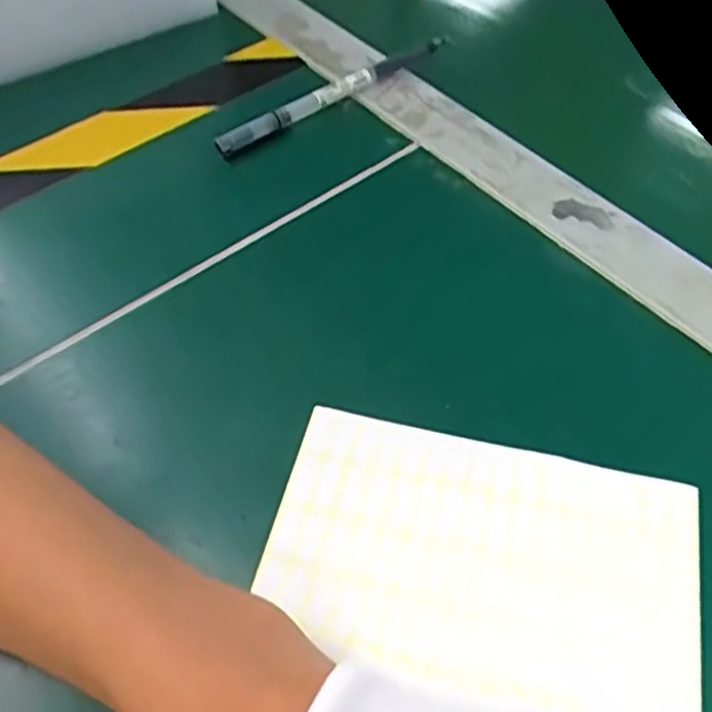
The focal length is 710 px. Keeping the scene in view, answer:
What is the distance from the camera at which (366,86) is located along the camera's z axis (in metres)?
0.41

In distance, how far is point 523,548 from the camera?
0.833 ft

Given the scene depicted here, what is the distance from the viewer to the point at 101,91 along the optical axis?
50.8cm

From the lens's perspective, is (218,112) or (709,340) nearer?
(709,340)

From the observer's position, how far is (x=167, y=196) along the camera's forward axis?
0.41 meters

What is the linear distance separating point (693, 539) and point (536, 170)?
0.684 feet

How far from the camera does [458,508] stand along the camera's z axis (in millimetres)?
264

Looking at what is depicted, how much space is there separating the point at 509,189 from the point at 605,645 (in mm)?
228

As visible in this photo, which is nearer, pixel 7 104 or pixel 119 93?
pixel 7 104

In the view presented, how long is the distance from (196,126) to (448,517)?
0.28 m

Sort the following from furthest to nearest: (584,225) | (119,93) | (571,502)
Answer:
1. (119,93)
2. (584,225)
3. (571,502)

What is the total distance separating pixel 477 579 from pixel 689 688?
73 mm

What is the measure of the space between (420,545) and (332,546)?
3.1cm

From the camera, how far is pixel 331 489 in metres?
0.27

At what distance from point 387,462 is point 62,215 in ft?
0.78

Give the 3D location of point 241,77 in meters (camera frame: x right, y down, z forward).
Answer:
(-0.073, -0.178, 0.458)

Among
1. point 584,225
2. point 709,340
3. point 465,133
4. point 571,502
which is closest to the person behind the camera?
point 571,502

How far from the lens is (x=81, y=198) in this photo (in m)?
0.40

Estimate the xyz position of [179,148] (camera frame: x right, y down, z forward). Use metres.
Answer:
(-0.102, -0.120, 0.414)

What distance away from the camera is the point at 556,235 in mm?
344

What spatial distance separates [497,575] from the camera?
0.819 feet

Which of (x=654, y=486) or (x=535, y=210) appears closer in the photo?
(x=654, y=486)

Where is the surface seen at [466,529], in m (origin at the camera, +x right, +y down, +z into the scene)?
(0.040, 0.063, 0.260)
